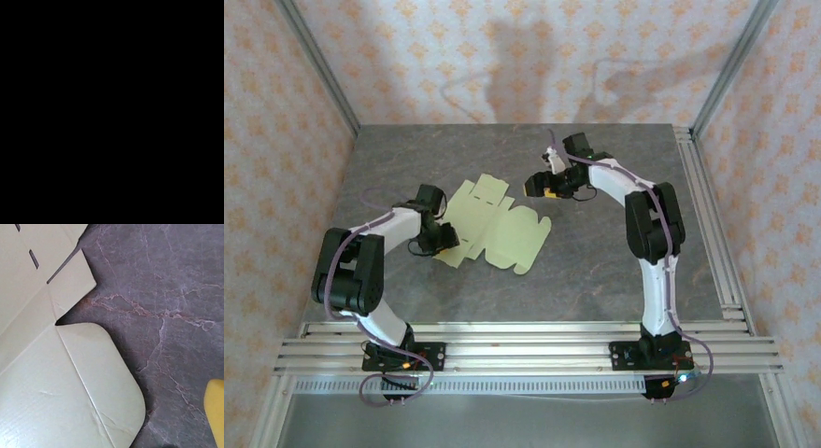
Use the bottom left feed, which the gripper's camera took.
Operator: distance from fingertips to the card at (17, 278), in m? Just the number.
Robot: 0.165
